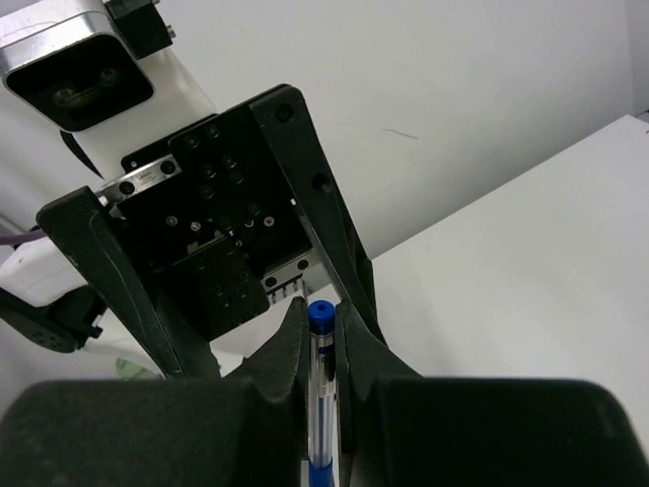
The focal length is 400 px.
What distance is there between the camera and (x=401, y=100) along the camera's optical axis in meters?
0.73

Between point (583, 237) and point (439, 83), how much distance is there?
360 mm

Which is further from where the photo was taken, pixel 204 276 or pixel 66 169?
pixel 66 169

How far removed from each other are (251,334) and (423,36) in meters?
0.66

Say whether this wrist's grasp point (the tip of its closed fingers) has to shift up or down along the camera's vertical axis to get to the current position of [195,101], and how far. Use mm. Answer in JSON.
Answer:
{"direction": "up", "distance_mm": 87}

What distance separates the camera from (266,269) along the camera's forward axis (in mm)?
207

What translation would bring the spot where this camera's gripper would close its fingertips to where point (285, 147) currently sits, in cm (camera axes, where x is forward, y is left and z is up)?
(1.7, 1.7, 6.3)

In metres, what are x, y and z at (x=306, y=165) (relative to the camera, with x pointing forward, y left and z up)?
(0.168, 0.011, 0.035)

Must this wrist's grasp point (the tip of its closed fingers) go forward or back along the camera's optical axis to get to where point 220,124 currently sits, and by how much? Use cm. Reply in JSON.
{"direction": "forward", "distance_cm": 2.1}

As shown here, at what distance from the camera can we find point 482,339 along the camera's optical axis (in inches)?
22.73

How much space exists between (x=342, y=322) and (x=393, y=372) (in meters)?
0.04

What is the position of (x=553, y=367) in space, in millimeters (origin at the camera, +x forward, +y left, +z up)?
(500, -280, -151)

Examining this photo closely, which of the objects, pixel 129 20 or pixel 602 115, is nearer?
pixel 129 20

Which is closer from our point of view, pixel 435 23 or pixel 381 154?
pixel 435 23

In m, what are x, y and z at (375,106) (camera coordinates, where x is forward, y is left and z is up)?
(0.727, -0.080, 0.260)

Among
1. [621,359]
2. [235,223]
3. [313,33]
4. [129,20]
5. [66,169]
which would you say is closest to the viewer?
[129,20]

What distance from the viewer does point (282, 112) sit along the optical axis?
16.5 centimetres

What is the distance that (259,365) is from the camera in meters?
0.09

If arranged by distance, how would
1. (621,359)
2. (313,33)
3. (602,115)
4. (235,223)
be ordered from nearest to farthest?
(235,223)
(621,359)
(313,33)
(602,115)

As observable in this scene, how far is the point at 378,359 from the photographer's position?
0.288ft

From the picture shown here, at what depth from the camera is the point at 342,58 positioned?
2.197 feet

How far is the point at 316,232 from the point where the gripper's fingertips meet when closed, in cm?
3.4

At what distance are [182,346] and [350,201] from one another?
69.1 centimetres

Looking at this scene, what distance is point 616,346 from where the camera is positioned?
478 mm

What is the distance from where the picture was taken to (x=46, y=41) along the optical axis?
0.13m

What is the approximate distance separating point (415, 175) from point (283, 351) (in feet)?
2.54

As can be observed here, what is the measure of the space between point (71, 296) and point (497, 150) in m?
0.78
